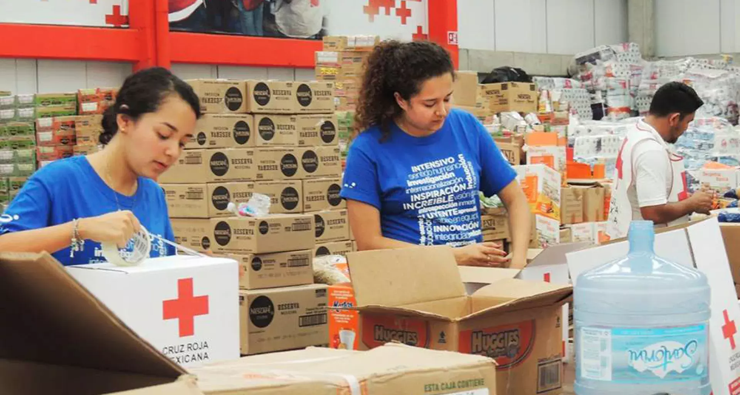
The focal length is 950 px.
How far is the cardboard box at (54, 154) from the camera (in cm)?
722.7
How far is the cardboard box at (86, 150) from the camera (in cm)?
709.8
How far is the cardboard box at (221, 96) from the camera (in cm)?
562.5
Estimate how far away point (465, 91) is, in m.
6.641
